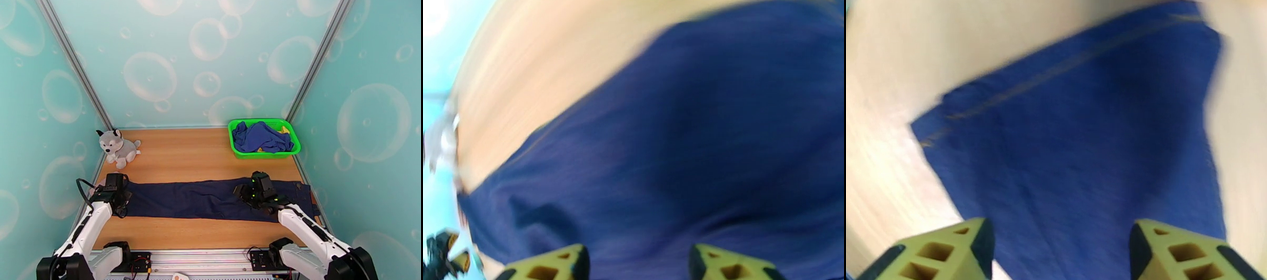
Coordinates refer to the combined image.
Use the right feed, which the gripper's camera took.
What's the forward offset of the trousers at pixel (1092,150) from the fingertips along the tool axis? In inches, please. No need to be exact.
About 2 inches along the axis.

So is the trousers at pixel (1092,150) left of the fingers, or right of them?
Easy: right.

